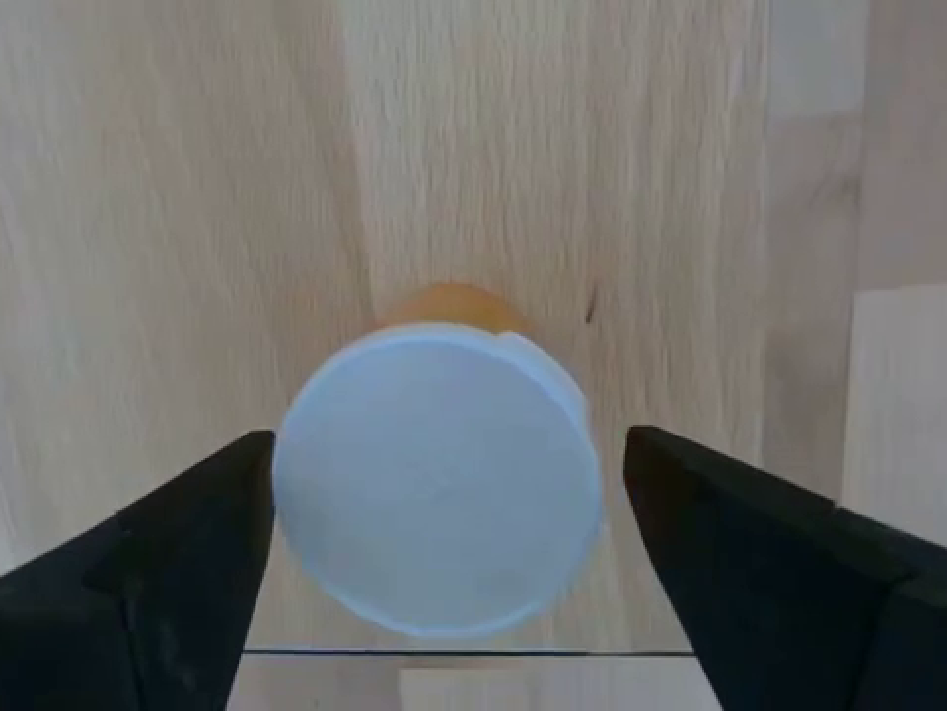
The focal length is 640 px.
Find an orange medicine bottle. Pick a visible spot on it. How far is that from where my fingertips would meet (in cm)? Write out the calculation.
Where the fingertips would meet: at (459, 463), depth ~ 10.9 cm
Orange medicine bottle: at (437, 484), depth ~ 8.6 cm
Forward = object depth - fingertip depth = 8.6 - 10.9 = -2.3 cm
Right of the fingertips ~ -0.5 cm
Down from the fingertips ~ -0.1 cm
Total distance = sqrt(forward**2 + right**2 + down**2) = sqrt((-2.3)**2 + (-0.5)**2 + (-0.1)**2) = 2.4 cm
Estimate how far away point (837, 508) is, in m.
0.077
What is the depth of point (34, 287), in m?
0.164
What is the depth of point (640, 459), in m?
0.103
